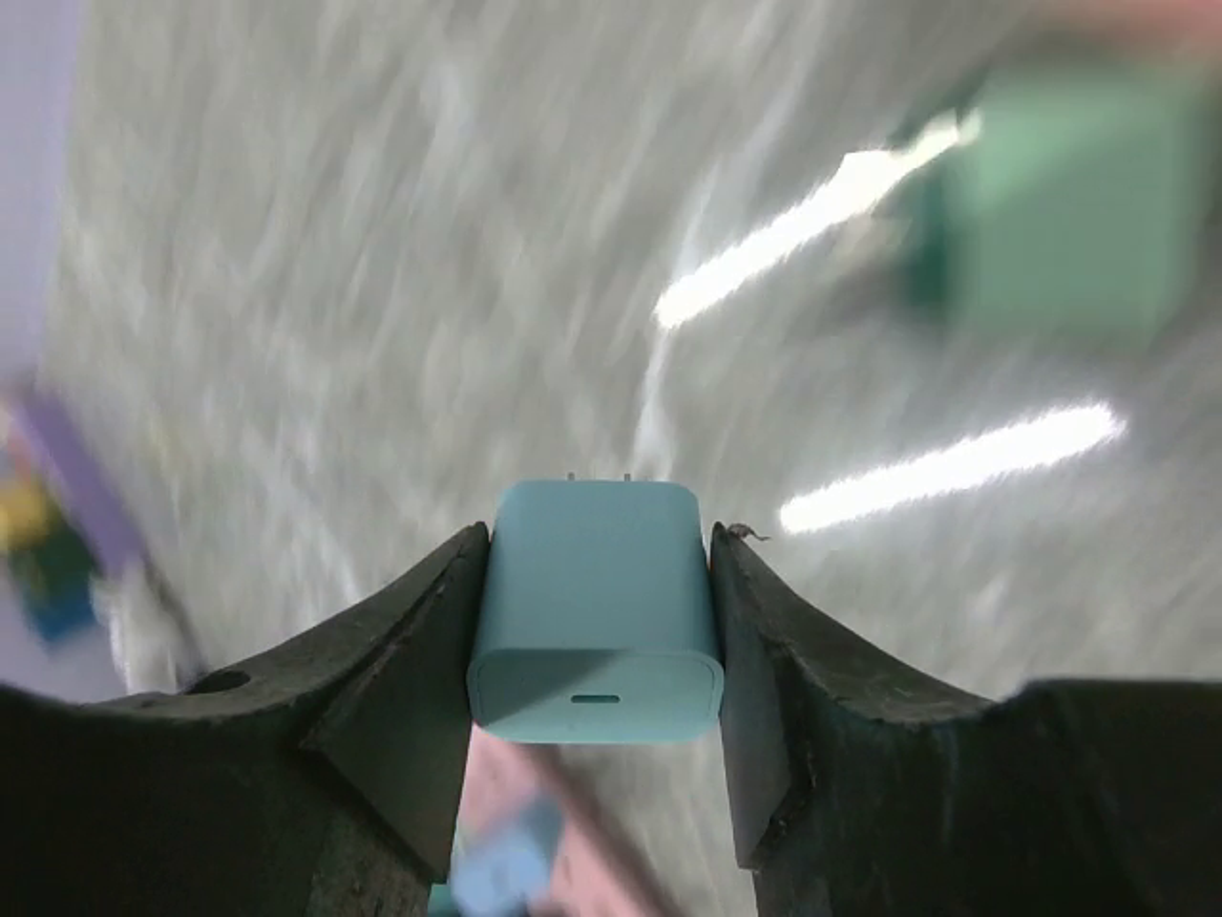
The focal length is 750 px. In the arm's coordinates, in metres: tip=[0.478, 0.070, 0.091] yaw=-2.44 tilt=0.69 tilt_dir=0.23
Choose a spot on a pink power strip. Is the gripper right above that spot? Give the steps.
Pink power strip: at (596, 883)
Where the gripper would land: (778, 395)
Gap right in the image ≈ -0.060 m
Gap up in the image ≈ -0.300 m
Image right, in the arm's axes = (cos(yaw), sin(yaw)) = (cos(-2.44), sin(-2.44)) = (-0.764, -0.645)
Image up, in the arm's axes = (-sin(yaw), cos(yaw)) = (0.645, -0.764)
Move = gap right × image right + gap up × image up = -0.060 × (-0.764, -0.645) + (-0.300) × (0.645, -0.764) = (-0.148, 0.268) m
Goal = tip + move = (0.478, 0.070) + (-0.148, 0.268) = (0.330, 0.338) m
Length of the move = √((-0.148)² + 0.268²) = 0.306 m
Lined up (within 0.02 m)? 0.306 ≥ 0.02, so no
